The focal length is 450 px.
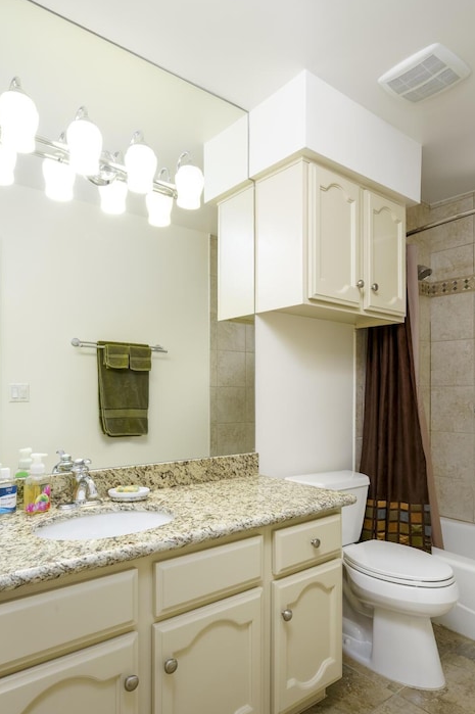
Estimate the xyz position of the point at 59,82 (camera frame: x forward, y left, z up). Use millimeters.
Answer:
(1577, 581, 899)

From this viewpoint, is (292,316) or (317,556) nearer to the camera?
(317,556)

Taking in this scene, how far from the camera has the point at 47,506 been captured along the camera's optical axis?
1346 millimetres

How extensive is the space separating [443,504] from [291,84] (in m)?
2.40

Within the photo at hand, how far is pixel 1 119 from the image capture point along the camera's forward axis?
144 centimetres

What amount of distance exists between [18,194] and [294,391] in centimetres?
133

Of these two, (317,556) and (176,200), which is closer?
(317,556)

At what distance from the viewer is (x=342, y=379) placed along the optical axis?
2322 millimetres

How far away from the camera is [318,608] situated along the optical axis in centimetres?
147

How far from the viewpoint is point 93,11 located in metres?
1.52

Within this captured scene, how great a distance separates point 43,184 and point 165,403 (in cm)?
83

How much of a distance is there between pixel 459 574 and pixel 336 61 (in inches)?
87.6

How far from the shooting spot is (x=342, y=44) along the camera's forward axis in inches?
63.3

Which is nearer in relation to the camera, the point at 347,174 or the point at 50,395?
the point at 50,395

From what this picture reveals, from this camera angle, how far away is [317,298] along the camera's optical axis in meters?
1.77

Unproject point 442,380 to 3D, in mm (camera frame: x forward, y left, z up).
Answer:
(2736, -1291, -154)

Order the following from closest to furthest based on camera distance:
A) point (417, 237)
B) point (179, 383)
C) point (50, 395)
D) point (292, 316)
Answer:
point (50, 395)
point (179, 383)
point (292, 316)
point (417, 237)

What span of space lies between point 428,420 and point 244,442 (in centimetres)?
148

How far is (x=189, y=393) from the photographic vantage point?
1.75 metres

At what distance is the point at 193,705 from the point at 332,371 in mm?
1542

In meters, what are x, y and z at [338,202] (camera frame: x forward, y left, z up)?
(1.86, -0.42, 0.63)

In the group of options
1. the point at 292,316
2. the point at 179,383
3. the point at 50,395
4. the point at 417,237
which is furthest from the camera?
the point at 417,237

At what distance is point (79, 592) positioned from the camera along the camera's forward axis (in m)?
1.00
